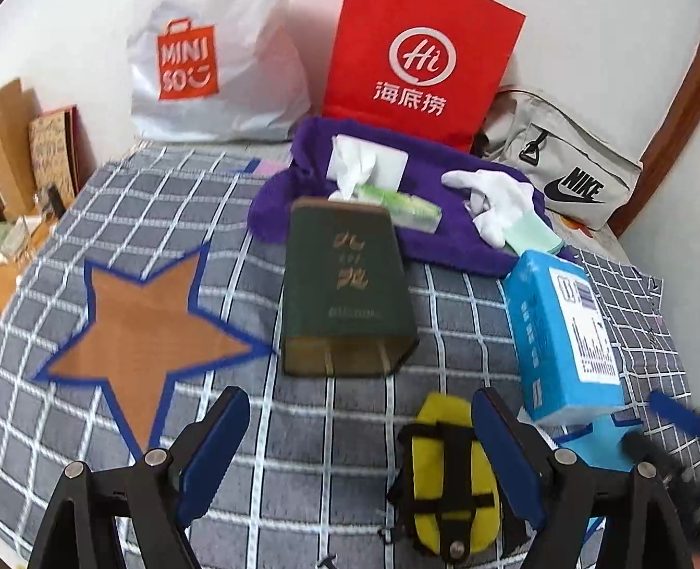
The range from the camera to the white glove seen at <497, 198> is 13.5 inches.
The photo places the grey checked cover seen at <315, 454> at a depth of 7.1 inches.
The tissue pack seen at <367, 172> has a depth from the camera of 12.7 inches.
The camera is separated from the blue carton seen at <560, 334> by 8.4 inches.
